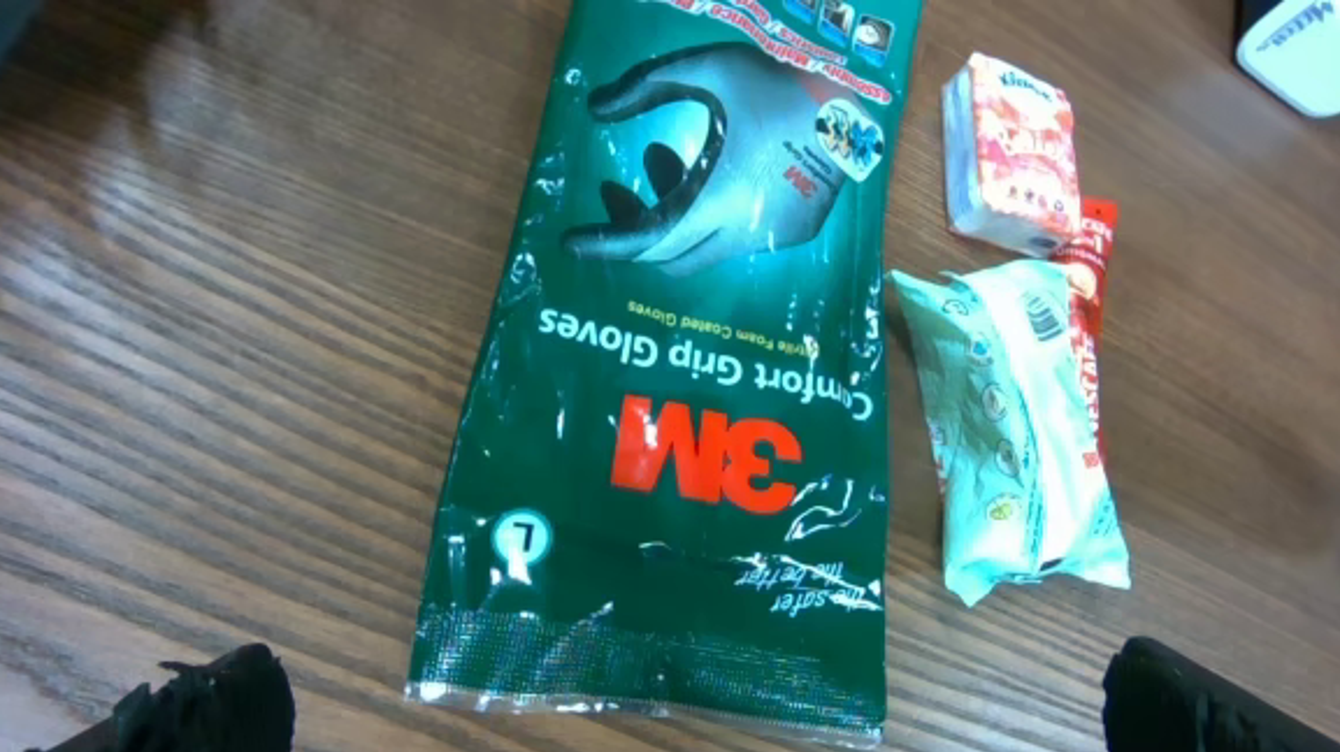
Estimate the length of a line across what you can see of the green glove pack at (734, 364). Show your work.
Physical size ≈ 13.1 cm
Opposite edges: (482, 352), (883, 372)
Apparent size = √((883 − 482)² + (372 − 352)²) = 401 px
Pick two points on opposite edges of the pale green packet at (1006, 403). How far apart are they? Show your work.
Physical size ≈ 11.2 cm
Opposite edges: (982, 272), (1038, 578)
Apparent size = √((1038 − 982)² + (578 − 272)²) = 311 px
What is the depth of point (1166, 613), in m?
0.308
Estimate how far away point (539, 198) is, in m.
0.233
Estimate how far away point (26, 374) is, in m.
0.184
